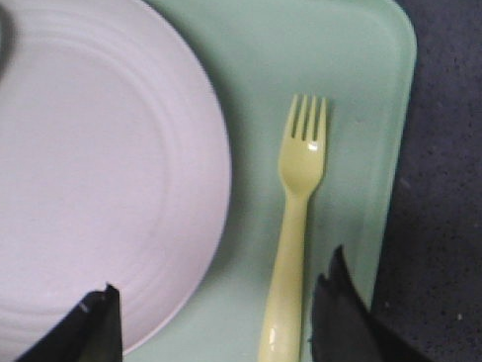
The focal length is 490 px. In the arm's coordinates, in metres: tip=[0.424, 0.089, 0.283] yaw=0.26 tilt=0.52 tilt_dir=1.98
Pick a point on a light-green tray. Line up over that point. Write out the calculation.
Light-green tray: pixel (272, 36)
Going straight down, the gripper lands at: (238, 288)
Offset right in the image ~ 0.026 m
Offset up in the image ~ 0.147 m
Image right, in the arm's axes = (cos(yaw), sin(yaw)) = (cos(0.26), sin(0.26)) = (0.966, 0.257)
Image up, in the arm's axes = (-sin(yaw), cos(yaw)) = (-0.257, 0.966)
Move = offset right * image right + offset up * image up = 0.026 * (0.966, 0.257) + 0.147 * (-0.257, 0.966) = (-0.013, 0.149) m
New position = tip + move = (0.424, 0.089) + (-0.013, 0.149) = (0.411, 0.238) m
Distance to move = sqrt((-0.013)**2 + 0.149**2) = 0.150 m
Lined up already (within 0.02 m)? 0.150 >= 0.02, so no
